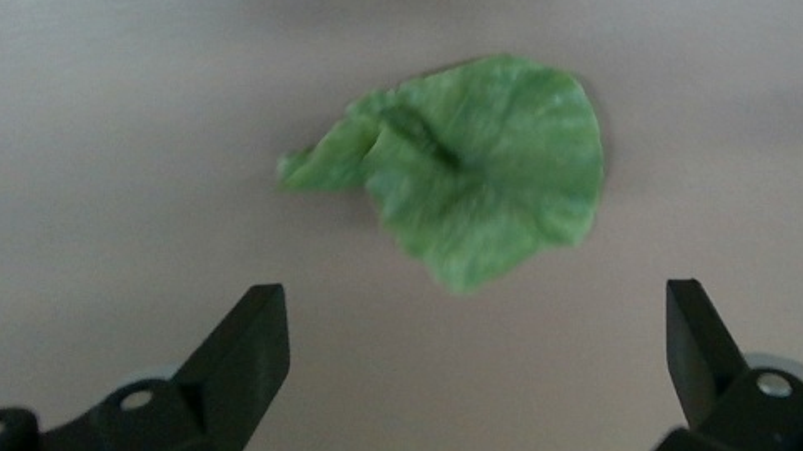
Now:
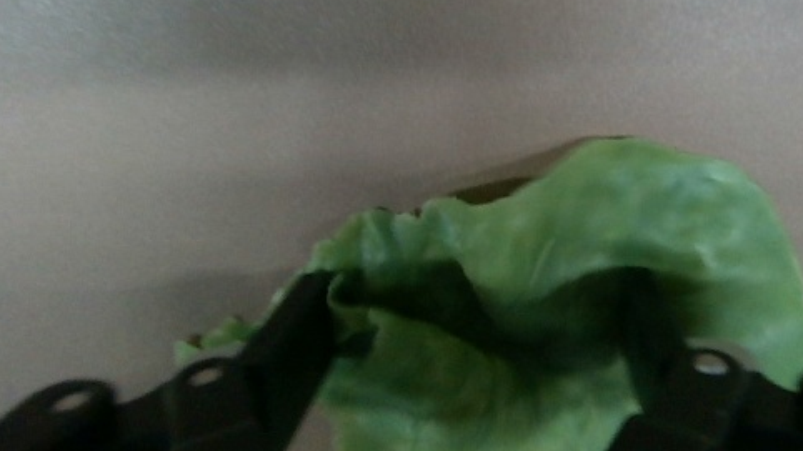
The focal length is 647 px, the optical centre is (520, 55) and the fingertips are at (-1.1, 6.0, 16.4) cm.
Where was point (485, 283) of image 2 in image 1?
[432, 115]
